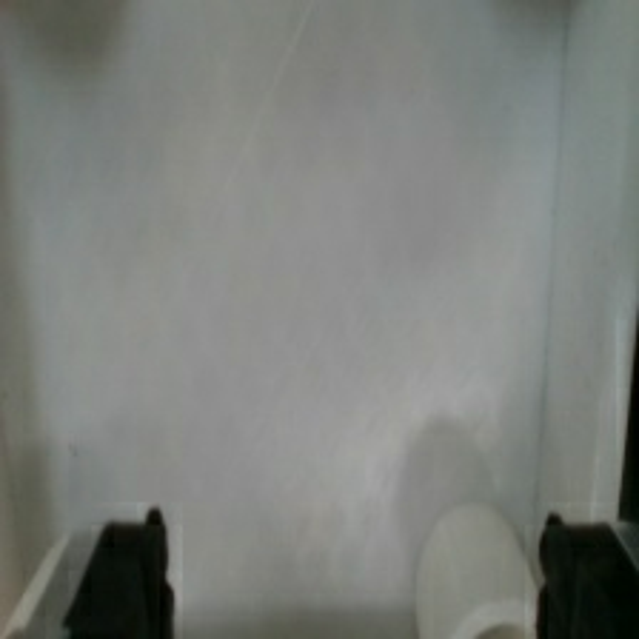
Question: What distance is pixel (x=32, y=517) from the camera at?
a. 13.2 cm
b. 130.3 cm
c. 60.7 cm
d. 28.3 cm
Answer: a.

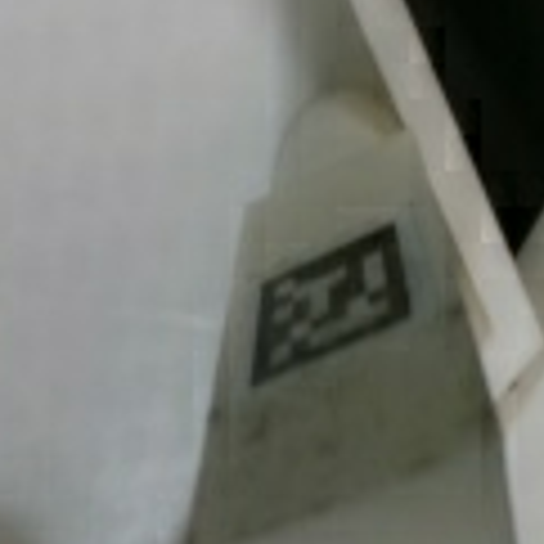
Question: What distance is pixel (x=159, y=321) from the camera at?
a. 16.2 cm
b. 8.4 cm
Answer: a.

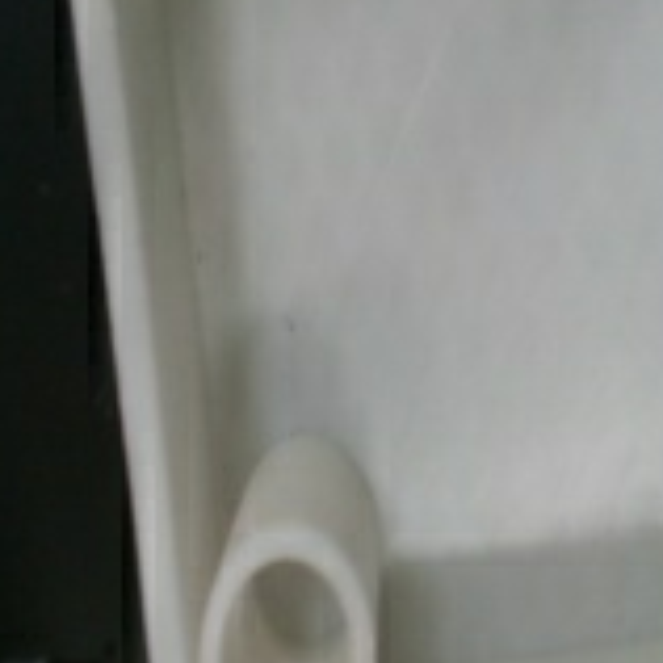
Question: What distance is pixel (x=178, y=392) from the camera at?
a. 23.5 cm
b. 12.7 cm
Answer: b.

